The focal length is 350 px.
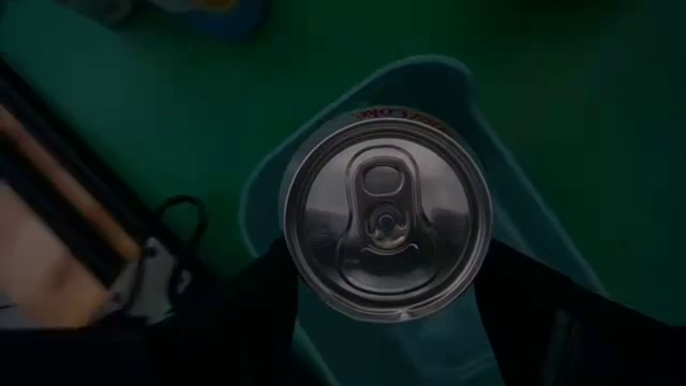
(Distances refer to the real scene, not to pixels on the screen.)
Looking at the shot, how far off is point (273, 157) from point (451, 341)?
0.599 feet

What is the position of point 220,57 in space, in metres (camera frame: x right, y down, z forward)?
(-0.099, -0.110, 0.273)

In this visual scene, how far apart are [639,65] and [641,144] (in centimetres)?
4.8

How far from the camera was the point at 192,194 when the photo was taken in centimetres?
29.0

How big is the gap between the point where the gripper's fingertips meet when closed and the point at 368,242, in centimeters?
1.8

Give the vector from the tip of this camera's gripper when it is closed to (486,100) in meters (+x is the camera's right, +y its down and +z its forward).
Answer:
(0.085, -0.084, 0.124)

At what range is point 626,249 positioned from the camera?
223 millimetres

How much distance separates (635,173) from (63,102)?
452 mm

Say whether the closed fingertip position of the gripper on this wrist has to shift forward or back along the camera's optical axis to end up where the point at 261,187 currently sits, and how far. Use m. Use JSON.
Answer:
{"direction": "forward", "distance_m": 0.082}

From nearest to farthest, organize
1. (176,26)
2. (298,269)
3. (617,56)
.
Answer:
(298,269), (617,56), (176,26)

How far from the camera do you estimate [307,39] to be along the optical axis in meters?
0.257

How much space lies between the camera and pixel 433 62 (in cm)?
16.4

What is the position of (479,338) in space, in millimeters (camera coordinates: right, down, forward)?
(95, 101, 246)

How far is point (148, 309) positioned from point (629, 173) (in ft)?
1.206

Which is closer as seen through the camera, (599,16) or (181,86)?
(599,16)

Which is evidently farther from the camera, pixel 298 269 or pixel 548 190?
pixel 548 190

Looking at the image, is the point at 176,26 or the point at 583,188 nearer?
the point at 583,188

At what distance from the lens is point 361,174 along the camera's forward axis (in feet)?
0.301

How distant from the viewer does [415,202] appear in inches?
3.64

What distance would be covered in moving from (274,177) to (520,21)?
0.188 meters

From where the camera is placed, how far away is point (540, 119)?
0.747 ft

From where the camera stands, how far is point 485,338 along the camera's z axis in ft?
0.804

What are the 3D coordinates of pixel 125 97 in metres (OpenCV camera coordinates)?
(-0.188, -0.085, 0.294)

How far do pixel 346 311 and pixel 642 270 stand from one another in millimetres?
230

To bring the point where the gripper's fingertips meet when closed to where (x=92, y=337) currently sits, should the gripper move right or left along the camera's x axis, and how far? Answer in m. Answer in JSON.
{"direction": "left", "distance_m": 0.036}

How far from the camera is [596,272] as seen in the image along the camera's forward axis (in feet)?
0.750

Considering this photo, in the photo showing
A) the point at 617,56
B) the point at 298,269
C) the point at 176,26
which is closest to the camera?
the point at 298,269
